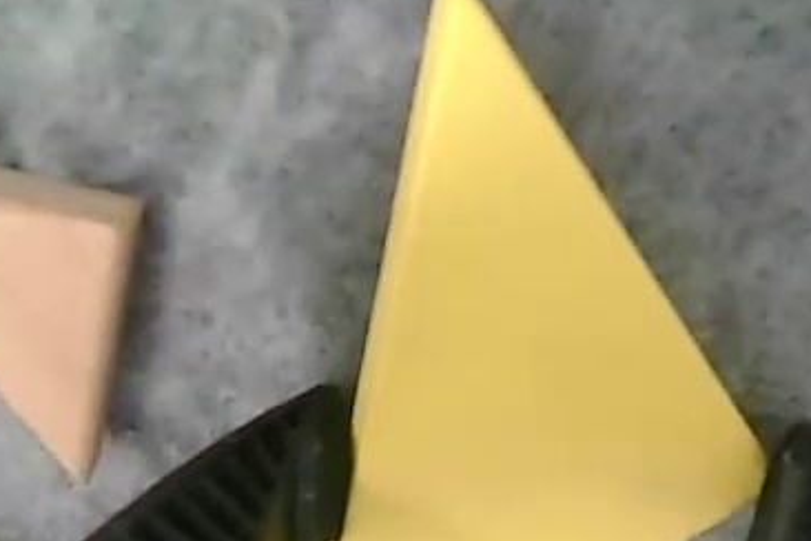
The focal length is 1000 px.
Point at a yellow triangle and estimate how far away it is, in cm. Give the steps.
Position in the image: (550, 435)
Endpoints: (361, 370), (757, 446)
Size in pixels = √((757 − 361)² + (446 − 370)²) = 403 px
Physical size ≈ 4.6 cm
Distance from the camera = focal length × physical size ÷ size in pixels = 1000 × 4.6 ÷ 403 = 11.4 cm
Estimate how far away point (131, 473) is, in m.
0.126
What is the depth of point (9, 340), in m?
0.108
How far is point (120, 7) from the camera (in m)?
0.101
